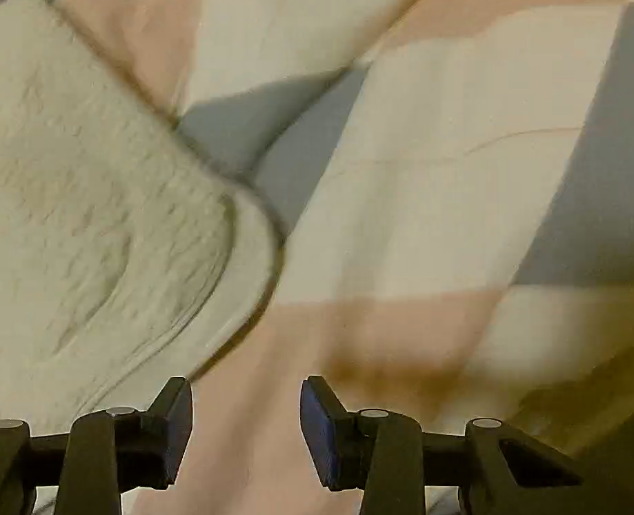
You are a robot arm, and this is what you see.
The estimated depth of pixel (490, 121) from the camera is 0.204 meters.
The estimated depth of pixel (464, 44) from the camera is 0.209 meters.
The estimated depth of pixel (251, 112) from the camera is 0.236 meters.
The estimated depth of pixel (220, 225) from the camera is 0.225 meters.
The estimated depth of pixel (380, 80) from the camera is 0.220 meters.
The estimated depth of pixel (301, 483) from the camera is 0.204 meters.
